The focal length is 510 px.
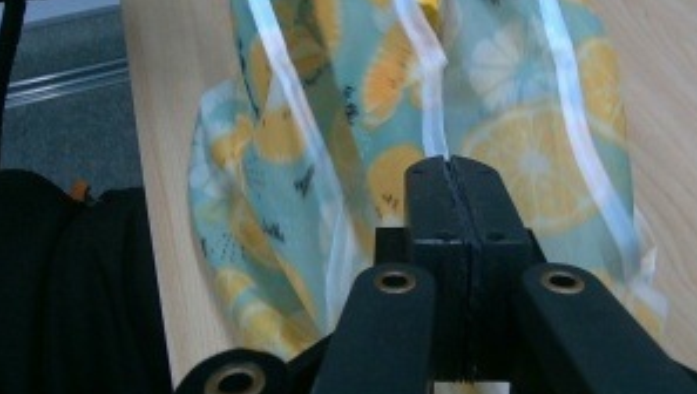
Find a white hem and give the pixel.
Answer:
(432,116)

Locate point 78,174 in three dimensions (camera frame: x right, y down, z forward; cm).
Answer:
(-56.5, -4.9, 113.6)

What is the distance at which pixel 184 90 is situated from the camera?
0.324 metres

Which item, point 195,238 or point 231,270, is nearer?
point 231,270

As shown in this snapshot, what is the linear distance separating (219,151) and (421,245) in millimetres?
175

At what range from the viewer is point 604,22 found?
1.133 feet

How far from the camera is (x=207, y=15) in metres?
0.373

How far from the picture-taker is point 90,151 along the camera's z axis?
117.4cm

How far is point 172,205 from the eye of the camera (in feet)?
0.874

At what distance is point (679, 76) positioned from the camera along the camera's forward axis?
12.09 inches

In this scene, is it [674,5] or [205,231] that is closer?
[205,231]

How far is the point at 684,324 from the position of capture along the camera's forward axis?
0.687 ft

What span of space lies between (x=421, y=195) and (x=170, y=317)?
16.9cm

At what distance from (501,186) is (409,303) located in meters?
0.042

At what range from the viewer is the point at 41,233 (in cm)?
31.9

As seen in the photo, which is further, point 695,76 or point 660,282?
point 695,76

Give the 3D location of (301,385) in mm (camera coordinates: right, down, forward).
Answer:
(-5, 23, 64)
